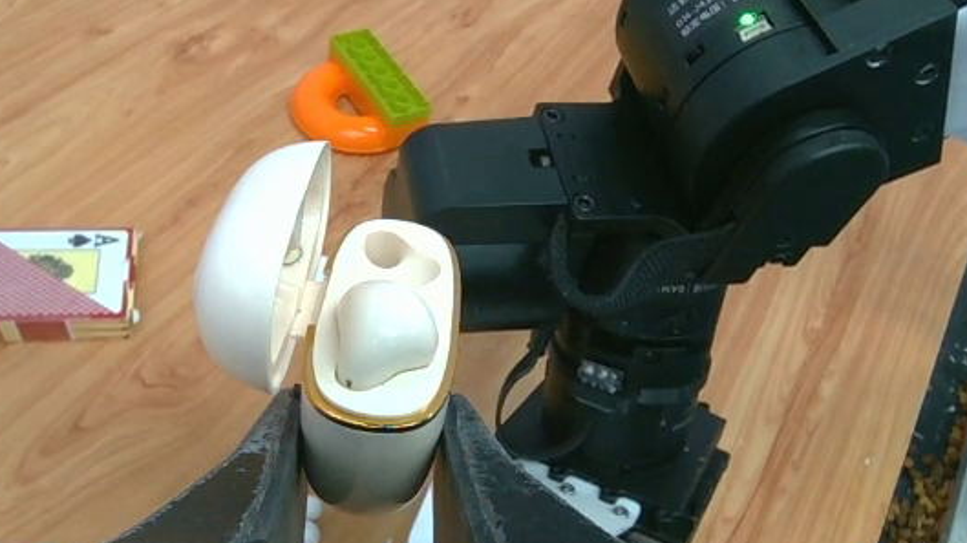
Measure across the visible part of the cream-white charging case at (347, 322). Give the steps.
True size ≈ 4.8 cm
Edge pixels: (239, 181), (437, 440)
Size in pixels = √((437 − 239)² + (440 − 181)²) = 326 px
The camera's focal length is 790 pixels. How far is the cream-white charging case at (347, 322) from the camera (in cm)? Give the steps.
Distance from the camera = focal length × true size ÷ size in pixels = 790 × 4.8 ÷ 326 = 11.6 cm
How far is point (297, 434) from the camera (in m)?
0.122
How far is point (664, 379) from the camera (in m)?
0.276
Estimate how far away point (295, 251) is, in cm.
11.8
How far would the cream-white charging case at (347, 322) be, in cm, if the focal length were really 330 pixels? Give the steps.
Distance from the camera = focal length × true size ÷ size in pixels = 330 × 4.8 ÷ 326 = 4.9 cm
